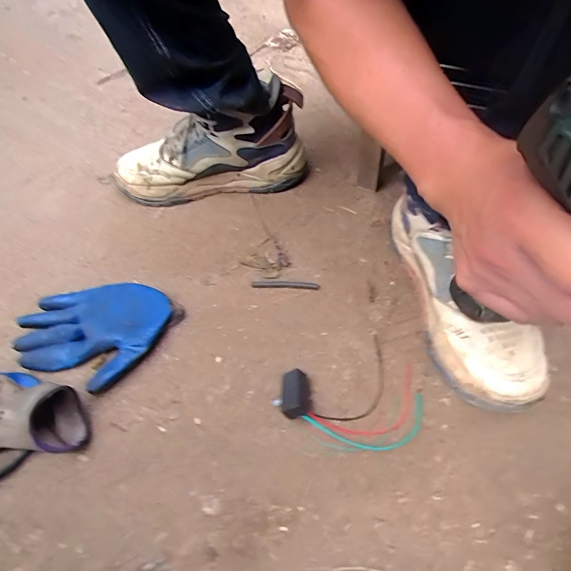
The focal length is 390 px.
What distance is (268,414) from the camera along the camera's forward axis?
1.341ft

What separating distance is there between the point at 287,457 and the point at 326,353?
117 millimetres

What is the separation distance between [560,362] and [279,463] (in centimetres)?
32.0

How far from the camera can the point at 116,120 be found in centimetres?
71.6

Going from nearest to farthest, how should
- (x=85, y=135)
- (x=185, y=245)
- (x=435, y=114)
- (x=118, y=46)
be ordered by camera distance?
(x=435, y=114) < (x=118, y=46) < (x=185, y=245) < (x=85, y=135)

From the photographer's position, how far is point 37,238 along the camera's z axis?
0.562 metres

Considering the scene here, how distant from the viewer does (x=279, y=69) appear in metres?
0.832

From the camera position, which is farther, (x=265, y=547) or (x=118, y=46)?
(x=118, y=46)

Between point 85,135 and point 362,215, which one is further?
point 85,135

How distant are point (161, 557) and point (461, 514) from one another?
269 mm

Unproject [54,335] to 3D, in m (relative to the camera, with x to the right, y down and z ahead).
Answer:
(-0.270, 0.058, 0.455)

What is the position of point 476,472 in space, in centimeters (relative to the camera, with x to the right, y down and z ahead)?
(18.1, 17.6, 36.8)

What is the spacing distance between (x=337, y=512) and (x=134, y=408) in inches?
9.09

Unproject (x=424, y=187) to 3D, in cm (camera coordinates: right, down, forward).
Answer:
(9.7, -6.8, 27.1)

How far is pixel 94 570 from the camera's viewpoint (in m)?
0.341

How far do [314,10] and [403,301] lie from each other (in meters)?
0.312

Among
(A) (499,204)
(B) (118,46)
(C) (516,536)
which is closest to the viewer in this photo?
(A) (499,204)

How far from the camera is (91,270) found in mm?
539

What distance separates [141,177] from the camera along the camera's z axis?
559mm

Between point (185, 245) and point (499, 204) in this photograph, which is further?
point (185, 245)

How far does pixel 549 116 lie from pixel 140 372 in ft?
1.391

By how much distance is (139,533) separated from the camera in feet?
1.153

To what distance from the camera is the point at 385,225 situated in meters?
0.537
